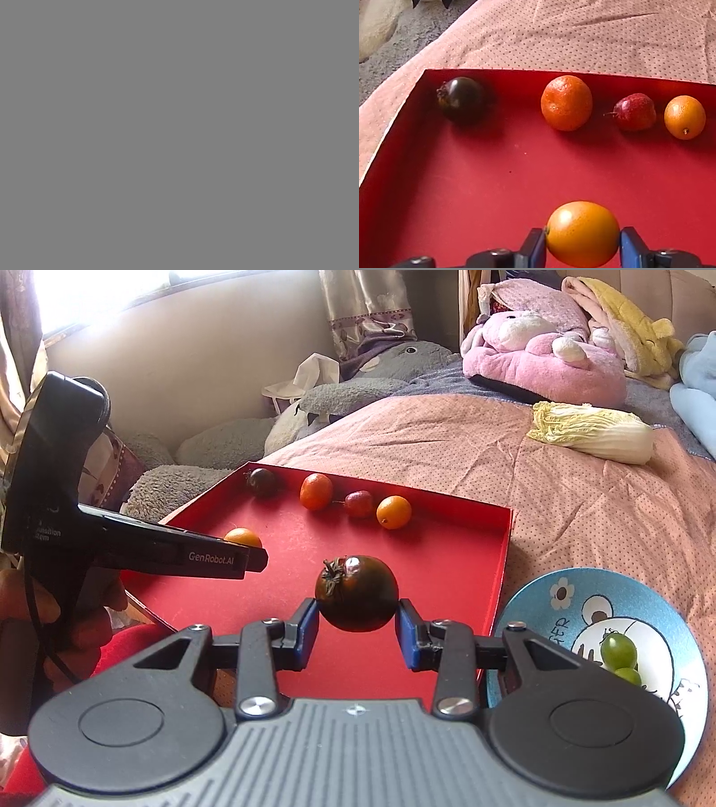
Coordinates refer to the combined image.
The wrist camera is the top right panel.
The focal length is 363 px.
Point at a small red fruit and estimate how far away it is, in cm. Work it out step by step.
Location: (634, 112)
Edge pixels: (613, 117), (655, 108)
Size in pixels = √((655 - 613)² + (117 - 108)²) = 43 px
True size ≈ 3.3 cm
Distance = focal length × true size / size in pixels = 363 × 3.3 / 43 = 27.9 cm
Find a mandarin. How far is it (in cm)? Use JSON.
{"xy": [566, 102], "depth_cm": 26.1}
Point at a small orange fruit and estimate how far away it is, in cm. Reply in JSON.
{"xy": [583, 235], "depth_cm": 14.0}
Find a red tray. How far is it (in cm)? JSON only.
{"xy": [487, 185], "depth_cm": 24.2}
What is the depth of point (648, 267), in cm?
10.4
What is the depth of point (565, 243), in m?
0.14
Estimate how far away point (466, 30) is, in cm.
37.9
